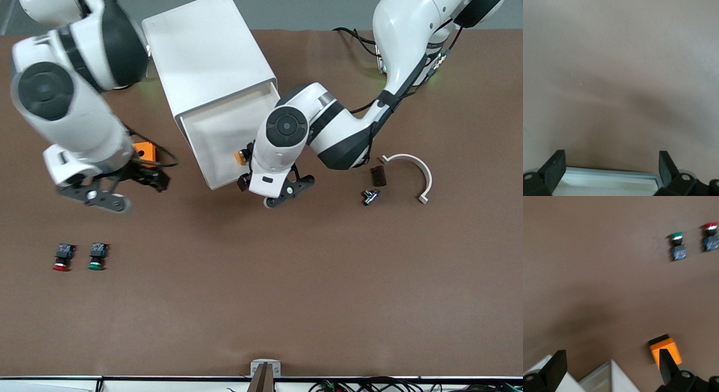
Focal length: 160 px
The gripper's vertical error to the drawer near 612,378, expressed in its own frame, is 20.9 cm down.
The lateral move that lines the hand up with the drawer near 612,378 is 1.9 cm to the left.
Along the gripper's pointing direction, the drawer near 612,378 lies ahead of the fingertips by 26.0 cm.
